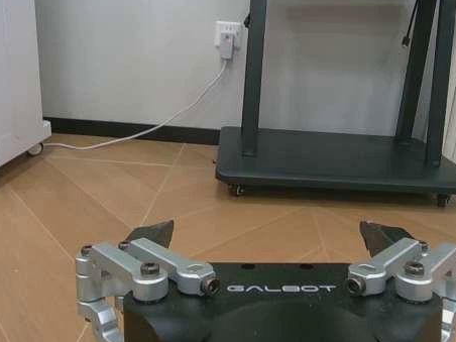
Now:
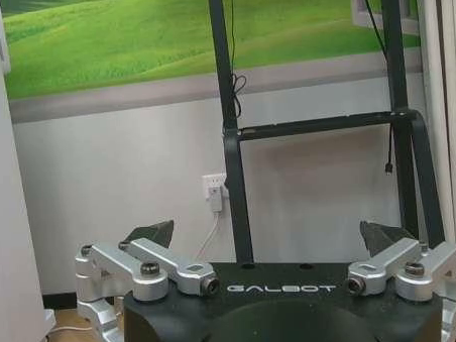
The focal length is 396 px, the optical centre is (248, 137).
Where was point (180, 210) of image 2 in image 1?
[187, 53]
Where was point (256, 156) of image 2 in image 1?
[276, 11]
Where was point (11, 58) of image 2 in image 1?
out of view
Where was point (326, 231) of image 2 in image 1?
[326, 100]
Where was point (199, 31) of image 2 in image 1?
out of view
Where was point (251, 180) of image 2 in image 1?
[265, 34]
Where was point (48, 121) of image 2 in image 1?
out of view
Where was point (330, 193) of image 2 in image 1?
[339, 63]
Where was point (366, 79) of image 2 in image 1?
out of view
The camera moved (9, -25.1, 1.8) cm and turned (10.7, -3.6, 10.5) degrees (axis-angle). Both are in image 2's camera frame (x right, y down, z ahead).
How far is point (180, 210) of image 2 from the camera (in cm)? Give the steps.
In image 1: (187, 53)
Lens distortion: small
With the camera's turn undone = (187, 53) rotated by (-10.7, 3.6, -10.5) degrees = (206, 138)
Disparity in y = 138 - 210 = -72 px
Pixels from centre = 138 - 137 = 1 px
Depth = (focal length * move down - pixels from centre * move ahead) / disparity = (396 * (-25.1) - 1 * 1.8) / (-72) = (-9939.6 - 1.8) / (-72) = -9941.4 / (-72) = 138.1 cm
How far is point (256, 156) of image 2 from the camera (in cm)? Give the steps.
In image 1: (276, 11)
Lens distortion: small
With the camera's turn undone = (276, 11) rotated by (-10.7, 3.6, -10.5) degrees = (283, 83)
Disparity in y = 83 - 156 = -73 px
Pixels from centre = 83 - 137 = -54 px
Depth = (focal length * move down - pixels from centre * move ahead) / disparity = (396 * (-25.1) - (-54) * 1.8) / (-73) = (-9939.6 - (-97.2)) / (-73) = -9842.4 / (-73) = 134.8 cm
